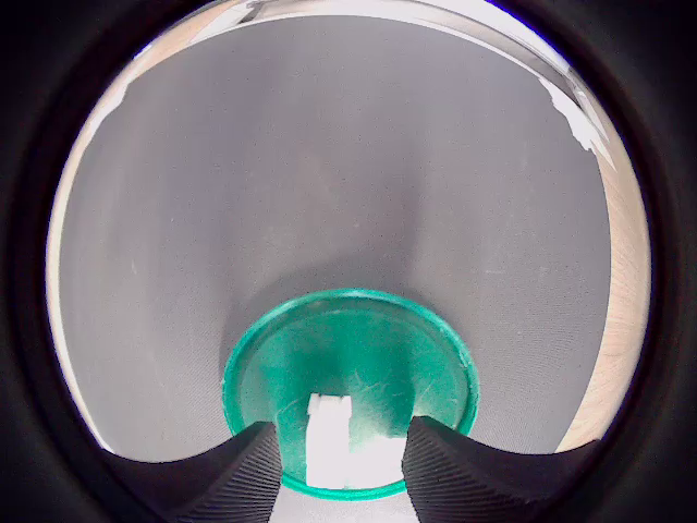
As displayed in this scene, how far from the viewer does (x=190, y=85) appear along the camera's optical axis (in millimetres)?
92

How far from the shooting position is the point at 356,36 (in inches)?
3.72

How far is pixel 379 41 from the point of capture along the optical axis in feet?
0.311

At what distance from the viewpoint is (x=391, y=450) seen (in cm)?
9.0

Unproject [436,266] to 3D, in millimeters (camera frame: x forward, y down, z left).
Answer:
(94, -1, -26)

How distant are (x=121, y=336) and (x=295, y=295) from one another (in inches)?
3.57

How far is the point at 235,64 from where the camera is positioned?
9.3 centimetres

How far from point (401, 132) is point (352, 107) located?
2.0 cm

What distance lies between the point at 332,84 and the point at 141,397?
0.524ft

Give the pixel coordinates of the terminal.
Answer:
(327,437)

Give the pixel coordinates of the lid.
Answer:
[359, 344]

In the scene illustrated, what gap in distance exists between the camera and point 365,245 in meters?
0.093

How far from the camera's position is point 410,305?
0.088 metres

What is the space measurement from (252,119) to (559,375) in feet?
0.548

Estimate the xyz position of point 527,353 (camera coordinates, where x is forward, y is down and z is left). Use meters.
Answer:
(0.094, 0.032, -0.068)

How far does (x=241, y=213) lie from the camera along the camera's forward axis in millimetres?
92
